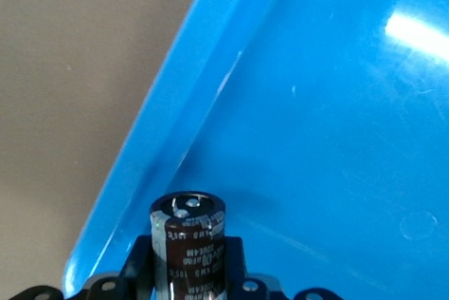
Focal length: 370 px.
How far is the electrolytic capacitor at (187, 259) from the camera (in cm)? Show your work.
Actual size ≈ 2.8 cm
Edge pixels: (155, 259), (225, 259)
Size in pixels = 225 - 155 = 70 px
Distance from the camera = focal length · actual size / size in pixels = 370 · 2.8 / 70 = 14.8 cm
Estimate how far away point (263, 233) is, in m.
0.186
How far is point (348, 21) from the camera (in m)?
0.148
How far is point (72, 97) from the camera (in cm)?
18.2
